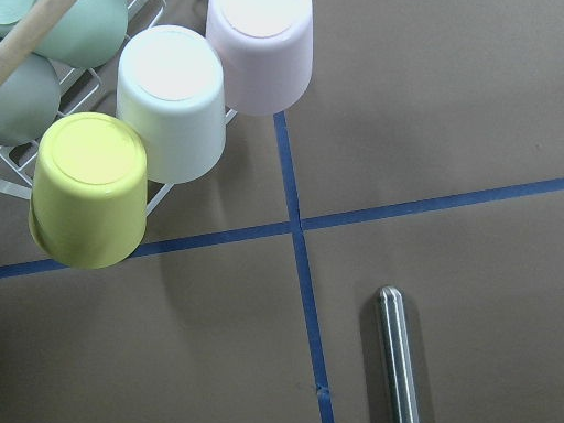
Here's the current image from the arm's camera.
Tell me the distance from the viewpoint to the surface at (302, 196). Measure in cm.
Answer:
Estimated at 42.5 centimetres.
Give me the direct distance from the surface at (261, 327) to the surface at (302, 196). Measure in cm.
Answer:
Roughly 11.2 centimetres in a straight line.
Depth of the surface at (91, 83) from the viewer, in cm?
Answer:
I'd estimate 44.0 centimetres.
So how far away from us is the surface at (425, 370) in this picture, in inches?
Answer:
Close to 15.9 inches.
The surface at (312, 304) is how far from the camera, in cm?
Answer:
Depth: 41.3 centimetres.
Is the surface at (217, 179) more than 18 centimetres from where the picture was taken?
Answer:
yes
